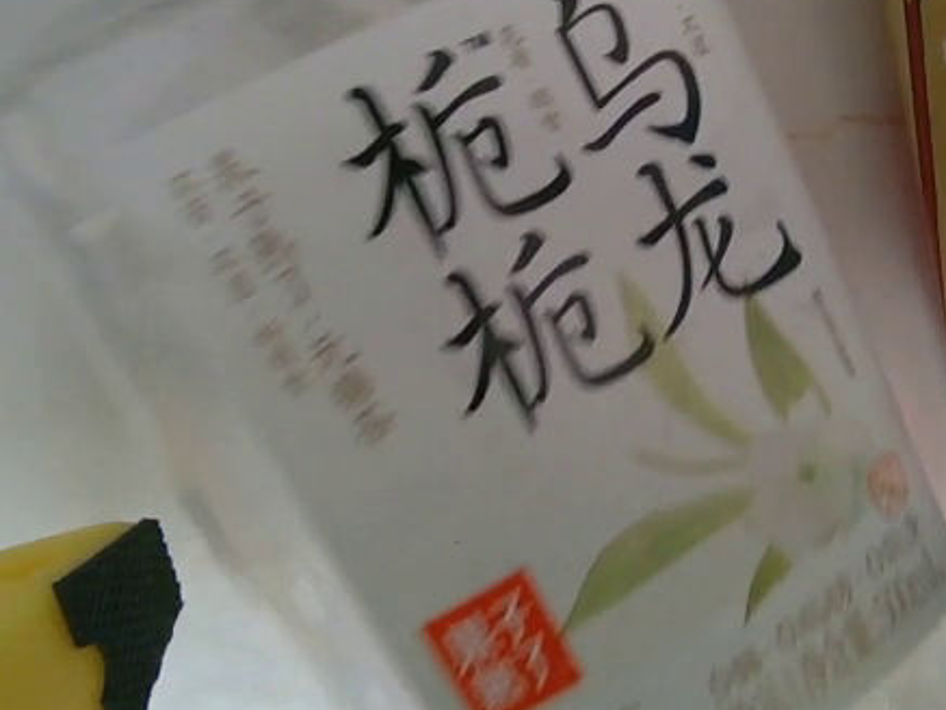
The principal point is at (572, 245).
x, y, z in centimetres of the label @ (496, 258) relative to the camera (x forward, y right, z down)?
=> (7.4, -0.7, 0.1)
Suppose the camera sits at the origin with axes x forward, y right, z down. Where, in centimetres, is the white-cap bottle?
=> (7.1, -1.3, -0.4)
